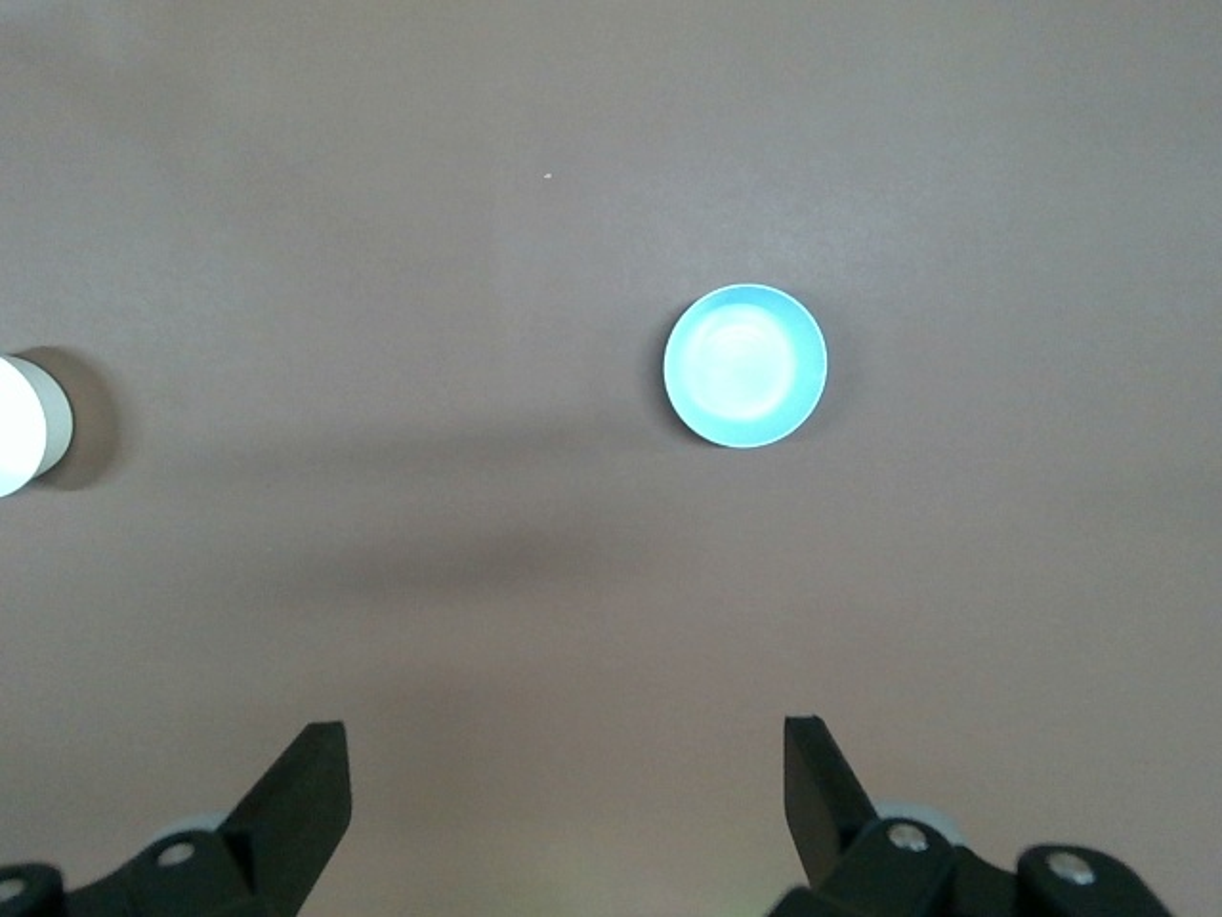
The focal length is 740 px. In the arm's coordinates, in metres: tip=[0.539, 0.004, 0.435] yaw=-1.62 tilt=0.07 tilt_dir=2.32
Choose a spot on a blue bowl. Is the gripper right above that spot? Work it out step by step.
Blue bowl: at (745, 363)
Going straight down, the gripper lands at: (623, 445)
Gap right in the picture: about 0.096 m
Gap up in the picture: about 0.064 m
Picture right, in the arm's axes = (cos(yaw), sin(yaw)) = (cos(-1.62), sin(-1.62)) = (-0.049, -0.999)
Picture up, in the arm's axes = (-sin(yaw), cos(yaw)) = (0.999, -0.049)
Move = gap right * picture right + gap up * picture up = 0.096 * (-0.049, -0.999) + 0.064 * (0.999, -0.049) = (0.059, -0.099) m
Target = tip + move = (0.539, 0.004) + (0.059, -0.099) = (0.598, -0.095) m
Length of the move = sqrt(0.059^2 + (-0.099)^2) = 0.115 m
Lined up (within 0.02 m)? 0.115 >= 0.02, so no
